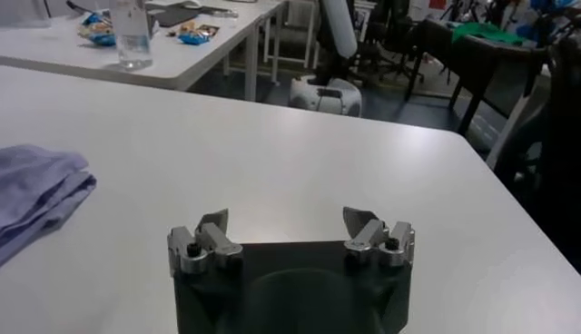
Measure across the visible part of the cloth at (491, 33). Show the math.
Real size: about 44.1 cm
Opposite edges: (453, 32), (515, 34)
Size in the image = sqrt((515 - 453)^2 + (34 - 32)^2) = 62 px
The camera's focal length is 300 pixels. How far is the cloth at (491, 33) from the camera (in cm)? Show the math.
Depth = focal length * real size / size in the image = 300 * 44.1 / 62 = 213.4 cm
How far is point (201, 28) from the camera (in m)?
1.05
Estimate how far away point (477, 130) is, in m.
2.63
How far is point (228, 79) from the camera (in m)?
3.00
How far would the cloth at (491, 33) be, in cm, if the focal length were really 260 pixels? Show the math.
Depth = focal length * real size / size in the image = 260 * 44.1 / 62 = 184.9 cm
